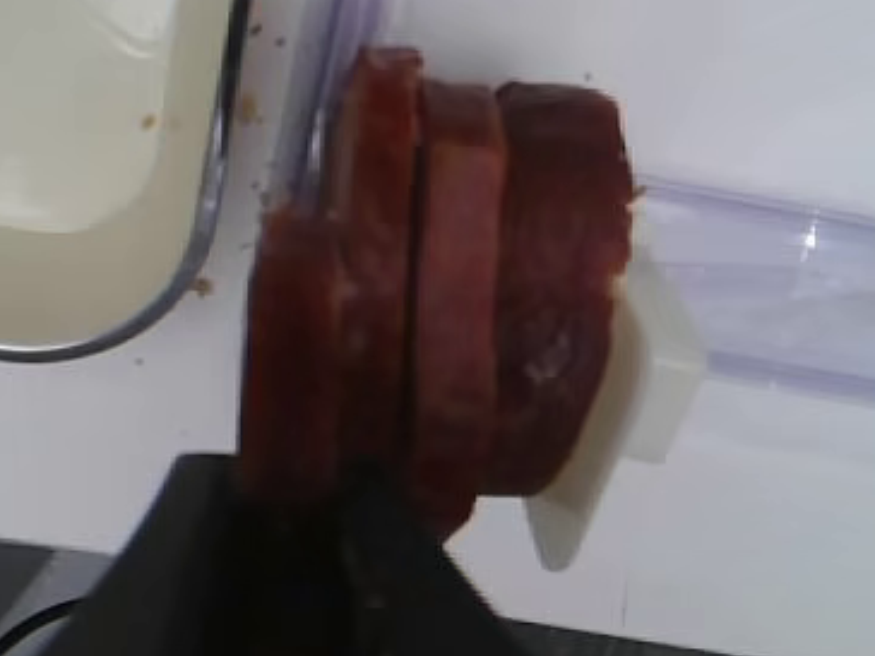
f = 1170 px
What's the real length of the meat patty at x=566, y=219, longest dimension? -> close to 2.0 inches
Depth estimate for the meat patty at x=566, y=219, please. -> That's 5.5 inches.
